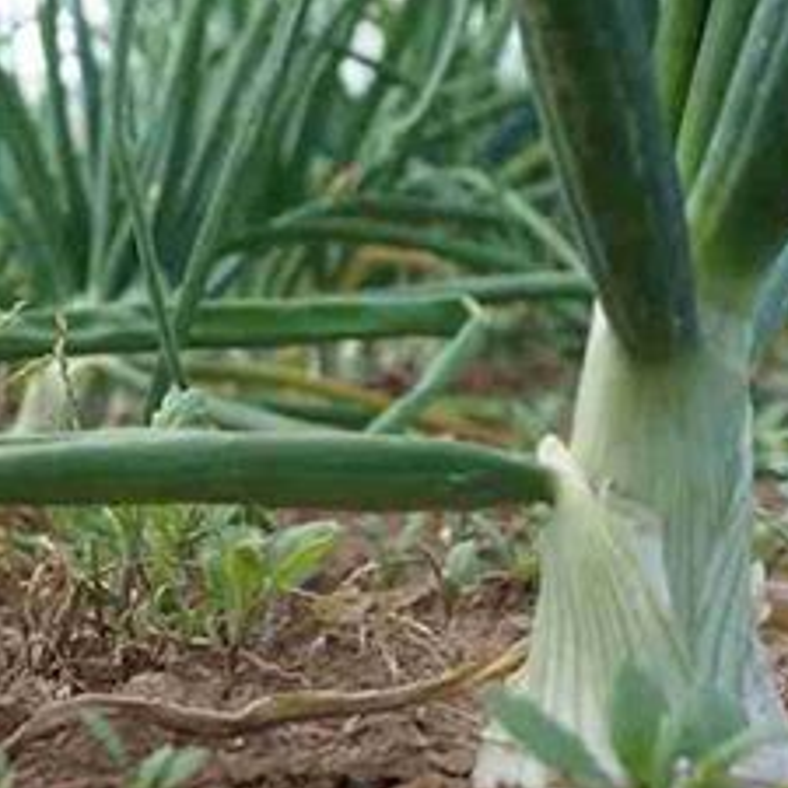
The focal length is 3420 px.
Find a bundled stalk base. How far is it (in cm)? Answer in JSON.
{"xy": [621, 632], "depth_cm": 57.1}
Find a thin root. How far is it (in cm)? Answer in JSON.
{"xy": [271, 705], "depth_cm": 59.6}
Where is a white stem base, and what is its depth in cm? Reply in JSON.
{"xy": [649, 558], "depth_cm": 57.4}
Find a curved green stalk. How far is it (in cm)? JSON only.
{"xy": [204, 330], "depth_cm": 91.1}
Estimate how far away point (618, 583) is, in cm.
57.2
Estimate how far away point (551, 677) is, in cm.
57.6
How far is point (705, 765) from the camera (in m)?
0.513
